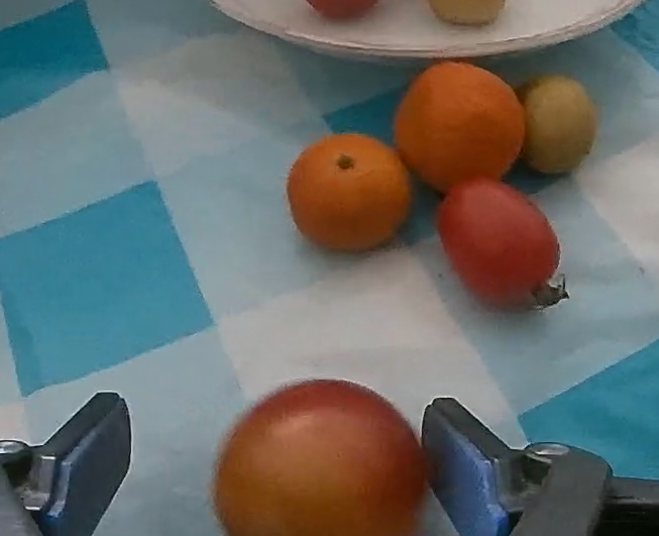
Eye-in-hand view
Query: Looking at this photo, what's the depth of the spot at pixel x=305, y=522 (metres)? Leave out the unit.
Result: 0.125
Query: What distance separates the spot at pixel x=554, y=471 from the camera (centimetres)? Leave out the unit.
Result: 9.8
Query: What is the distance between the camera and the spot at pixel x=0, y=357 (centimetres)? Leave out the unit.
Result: 19.1
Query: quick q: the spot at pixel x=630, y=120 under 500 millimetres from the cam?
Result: Yes
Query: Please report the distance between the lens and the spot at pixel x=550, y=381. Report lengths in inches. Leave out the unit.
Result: 7.0
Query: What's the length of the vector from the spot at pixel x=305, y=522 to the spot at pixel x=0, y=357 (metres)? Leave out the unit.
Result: 0.110
